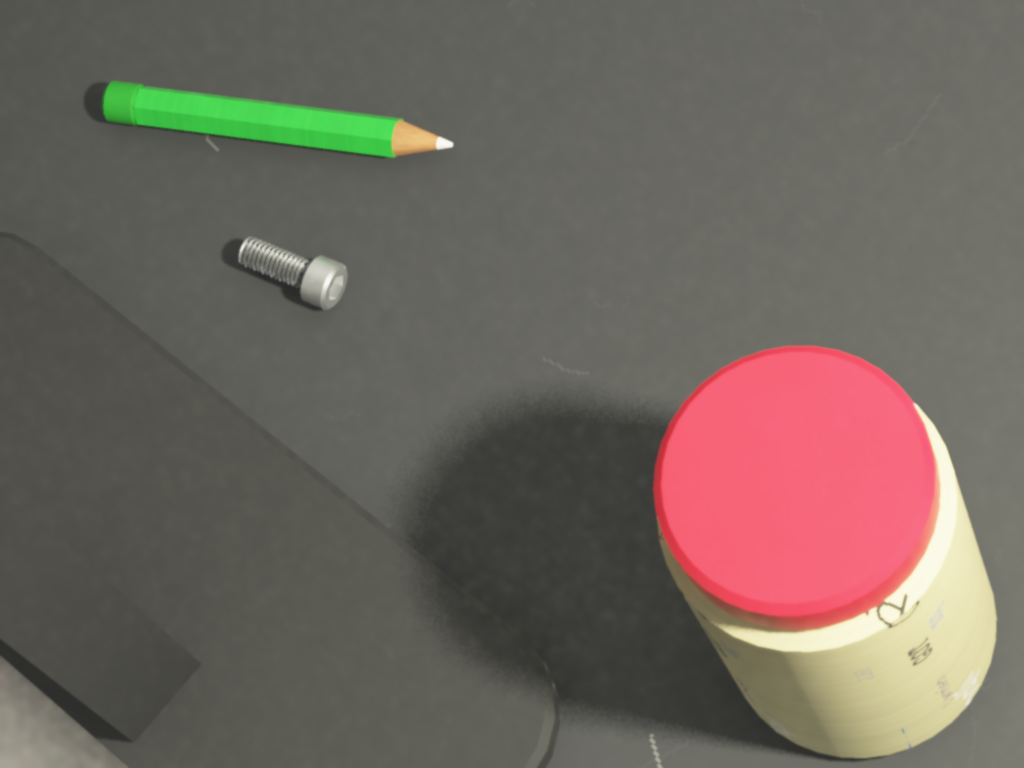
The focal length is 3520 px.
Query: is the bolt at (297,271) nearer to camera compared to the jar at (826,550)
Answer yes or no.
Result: no
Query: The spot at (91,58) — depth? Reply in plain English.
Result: I'd estimate 93.2 cm.
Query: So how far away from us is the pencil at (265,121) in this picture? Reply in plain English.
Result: It's about 90.3 cm away.
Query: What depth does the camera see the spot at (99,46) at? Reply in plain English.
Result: Around 93.3 cm.
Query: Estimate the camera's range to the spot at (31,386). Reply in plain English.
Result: Depth: 89.2 cm.
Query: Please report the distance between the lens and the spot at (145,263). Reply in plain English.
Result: Estimated at 90.8 cm.
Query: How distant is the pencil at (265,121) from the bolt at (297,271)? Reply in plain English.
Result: Looks like 4.3 cm.
